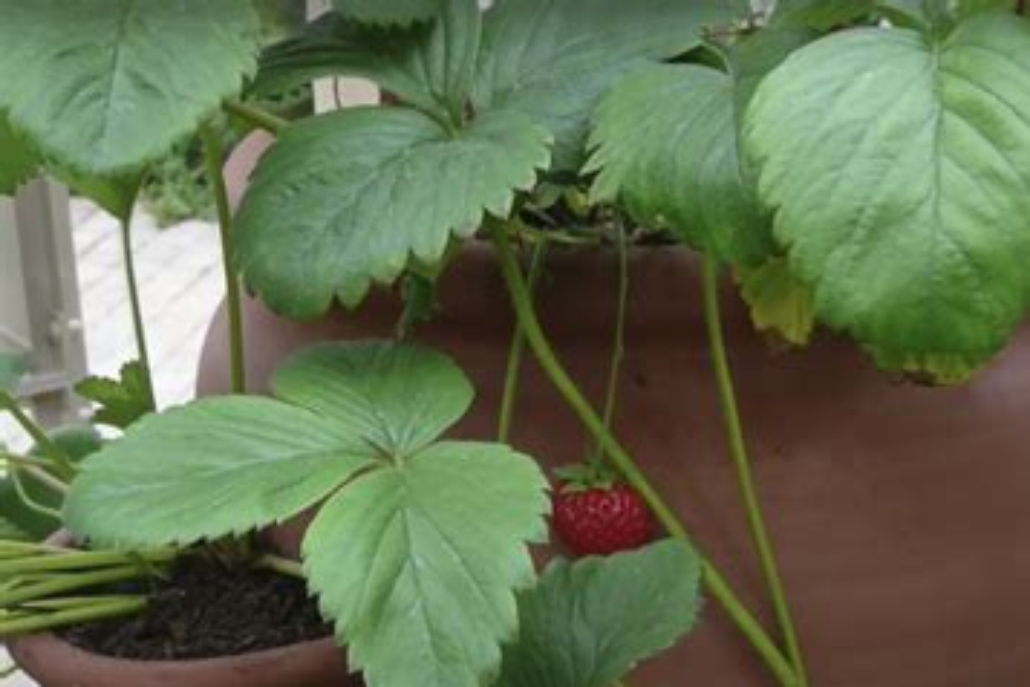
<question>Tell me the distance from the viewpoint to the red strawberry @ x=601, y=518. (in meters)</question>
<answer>About 0.765 m.</answer>
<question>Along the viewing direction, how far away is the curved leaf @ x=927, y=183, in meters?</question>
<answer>Close to 0.634 m.</answer>
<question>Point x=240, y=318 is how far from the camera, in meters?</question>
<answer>Point x=240, y=318 sits about 0.837 m away.</answer>
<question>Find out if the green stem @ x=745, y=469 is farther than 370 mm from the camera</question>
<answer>Yes.</answer>
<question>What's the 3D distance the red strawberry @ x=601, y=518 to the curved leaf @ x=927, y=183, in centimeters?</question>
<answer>Around 17.1 cm.</answer>
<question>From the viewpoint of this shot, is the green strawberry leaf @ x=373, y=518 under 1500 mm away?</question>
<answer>Yes.</answer>
